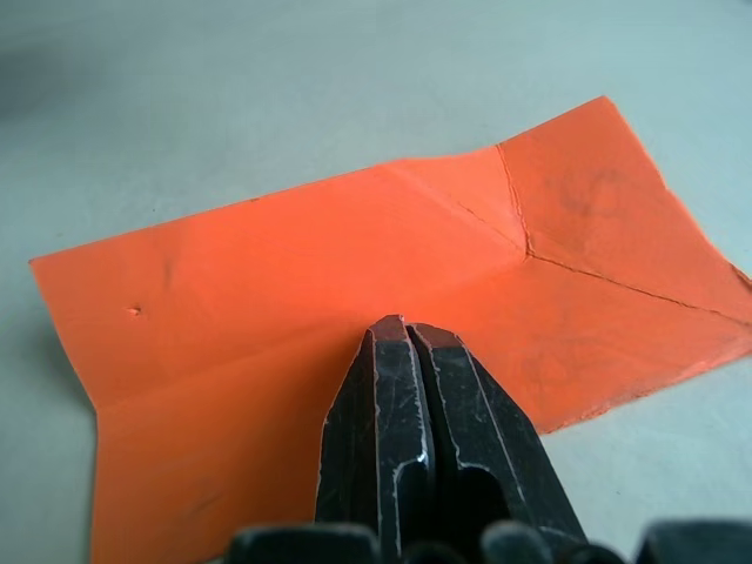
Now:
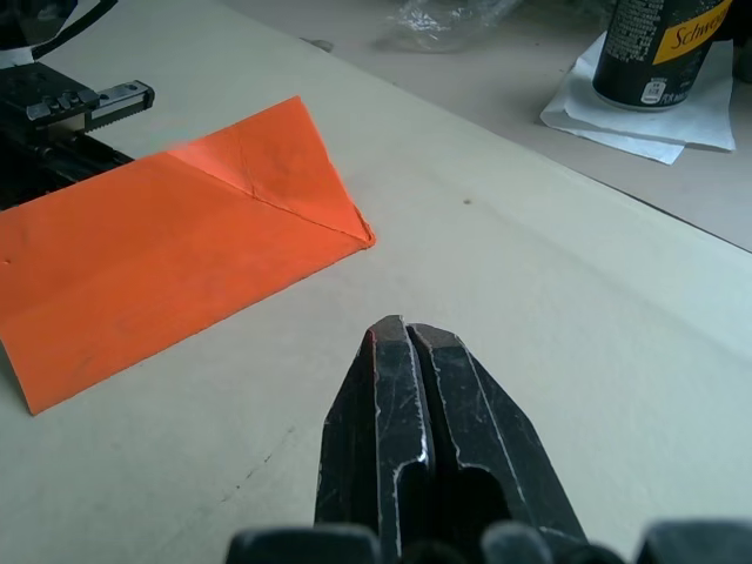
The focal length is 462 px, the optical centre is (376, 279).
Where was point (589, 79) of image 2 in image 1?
out of view
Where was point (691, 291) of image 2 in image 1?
out of view
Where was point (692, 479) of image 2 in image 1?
out of view
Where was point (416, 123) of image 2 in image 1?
out of view
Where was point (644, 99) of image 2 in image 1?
out of view
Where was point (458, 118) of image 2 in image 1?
out of view
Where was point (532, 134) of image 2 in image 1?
out of view
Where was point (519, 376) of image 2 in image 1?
out of view
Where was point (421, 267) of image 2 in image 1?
out of view
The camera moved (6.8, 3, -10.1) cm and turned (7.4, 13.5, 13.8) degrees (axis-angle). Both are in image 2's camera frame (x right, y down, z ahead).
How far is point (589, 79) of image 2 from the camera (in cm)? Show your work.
Same point in image 1: out of view, so can't triangulate
Estimated depth ≈ 30.7 cm
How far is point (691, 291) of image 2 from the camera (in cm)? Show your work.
Same point in image 1: out of view, so can't triangulate
Estimated depth ≈ 19.1 cm
